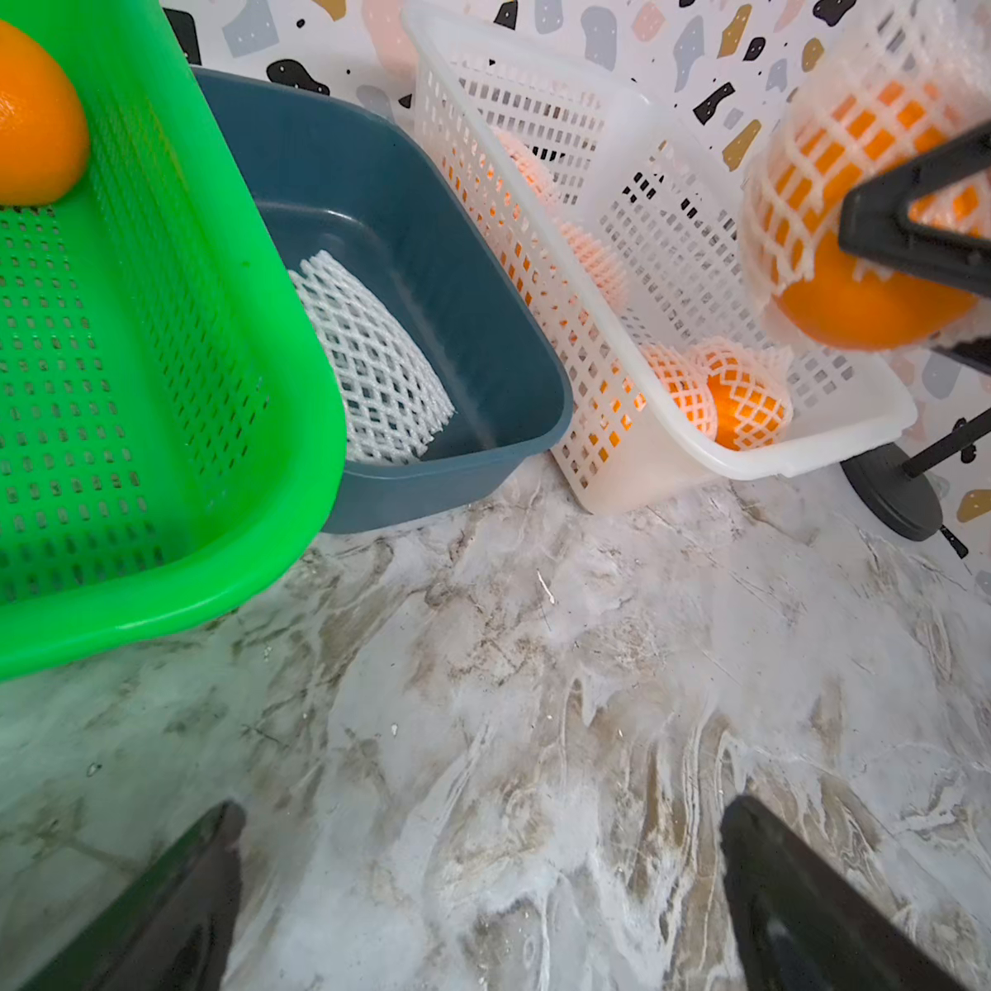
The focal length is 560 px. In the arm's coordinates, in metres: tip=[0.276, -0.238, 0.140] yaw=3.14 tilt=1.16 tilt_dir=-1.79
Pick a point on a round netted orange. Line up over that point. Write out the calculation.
Round netted orange: pixel (856, 283)
Going straight down, the gripper lands at: (318, 892)
Gap right in the image ≈ 0.100 m
Gap up in the image ≈ 0.136 m
Image right, in the arm's axes = (cos(yaw), sin(yaw)) = (cos(3.14), sin(3.14)) = (-1.000, 0.002)
Image up, in the arm's axes = (-sin(yaw), cos(yaw)) = (-0.002, -1.000)
Move = gap right · image right + gap up · image up = 0.100 · (-1.000, 0.002) + 0.136 · (-0.002, -1.000) = (-0.100, -0.136) m
New position = tip + move = (0.276, -0.238) + (-0.100, -0.136) = (0.176, -0.374) m
Distance to move = √((-0.100)² + (-0.136)²) = 0.169 m
Lined up already (within 0.02 m)? 0.169 ≥ 0.02, so no
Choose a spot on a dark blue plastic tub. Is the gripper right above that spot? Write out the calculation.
Dark blue plastic tub: pixel (467, 258)
Going straight down, the gripper lands at: (318, 892)
Gap right in the image ≈ 0.023 m
Gap up in the image ≈ 0.279 m
Image right, in the arm's axes = (cos(yaw), sin(yaw)) = (cos(3.14), sin(3.14)) = (-1.000, 0.002)
Image up, in the arm's axes = (-sin(yaw), cos(yaw)) = (-0.002, -1.000)
Move = gap right · image right + gap up · image up = 0.023 · (-1.000, 0.002) + 0.279 · (-0.002, -1.000) = (-0.024, -0.279) m
New position = tip + move = (0.276, -0.238) + (-0.024, -0.279) = (0.252, -0.517) m
Distance to move = √((-0.024)² + (-0.279)²) = 0.280 m
Lined up (within 0.02 m)? 0.280 ≥ 0.02, so no
